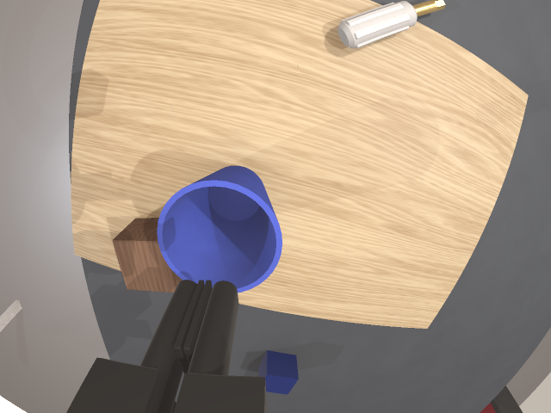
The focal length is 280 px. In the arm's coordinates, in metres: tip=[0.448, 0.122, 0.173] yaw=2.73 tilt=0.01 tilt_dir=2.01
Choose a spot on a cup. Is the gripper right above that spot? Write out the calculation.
Cup: at (221, 230)
Where the gripper would land: (240, 195)
Offset right in the image ≈ -0.013 m
Offset up in the image ≈ -0.021 m
Image right, in the arm's axes = (cos(yaw), sin(yaw)) = (cos(2.73), sin(2.73)) = (-0.916, 0.400)
Image up, in the arm's axes = (-sin(yaw), cos(yaw)) = (-0.400, -0.916)
Move = offset right × image right + offset up × image up = -0.013 × (-0.916, 0.400) + (-0.021) × (-0.400, -0.916) = (0.020, 0.014) m
New position = tip + move = (0.448, 0.122) + (0.020, 0.014) = (0.468, 0.136) m
Length of the move = √(0.020² + 0.014²) = 0.024 m
Lined up (within 0.02 m)? 0.024 ≥ 0.02, so no
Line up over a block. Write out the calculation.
Block: at (144, 258)
Where the gripper would land: (240, 195)
Offset right in the image ≈ -0.068 m
Offset up in the image ≈ -0.032 m
Image right, in the arm's axes = (cos(yaw), sin(yaw)) = (cos(2.73), sin(2.73)) = (-0.916, 0.400)
Image up, in the arm's axes = (-sin(yaw), cos(yaw)) = (-0.400, -0.916)
Move = offset right × image right + offset up × image up = -0.068 × (-0.916, 0.400) + (-0.032) × (-0.400, -0.916) = (0.075, 0.002) m
New position = tip + move = (0.448, 0.122) + (0.075, 0.002) = (0.523, 0.124) m
Length of the move = √(0.075² + 0.002²) = 0.075 m
Already lined up (within 0.02 m)? 0.075 ≥ 0.02, so no
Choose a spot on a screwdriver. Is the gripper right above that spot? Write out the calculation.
Screwdriver: at (383, 21)
Where the gripper would land: (240, 195)
Offset right in the image ≈ 0.102 m
Offset up in the image ≈ 0.126 m
Image right, in the arm's axes = (cos(yaw), sin(yaw)) = (cos(2.73), sin(2.73)) = (-0.916, 0.400)
Image up, in the arm's axes = (-sin(yaw), cos(yaw)) = (-0.400, -0.916)
Move = offset right × image right + offset up × image up = 0.102 × (-0.916, 0.400) + 0.126 × (-0.400, -0.916) = (-0.144, -0.075) m
New position = tip + move = (0.448, 0.122) + (-0.144, -0.075) = (0.304, 0.047) m
Length of the move = √((-0.144)² + (-0.075)²) = 0.162 m
Lined up (within 0.02 m)? 0.162 ≥ 0.02, so no
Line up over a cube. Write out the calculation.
Cube: at (279, 372)
Where the gripper would land: (240, 195)
Offset right in the image ≈ 0.027 m
Offset up in the image ≈ -0.184 m
Image right, in the arm's axes = (cos(yaw), sin(yaw)) = (cos(2.73), sin(2.73)) = (-0.916, 0.400)
Image up, in the arm's axes = (-sin(yaw), cos(yaw)) = (-0.400, -0.916)
Move = offset right × image right + offset up × image up = 0.027 × (-0.916, 0.400) + (-0.184) × (-0.400, -0.916) = (0.049, 0.179) m
New position = tip + move = (0.448, 0.122) + (0.049, 0.179) = (0.497, 0.301) m
Length of the move = √(0.049² + 0.179²) = 0.186 m
Already lined up (within 0.02 m)? 0.186 ≥ 0.02, so no
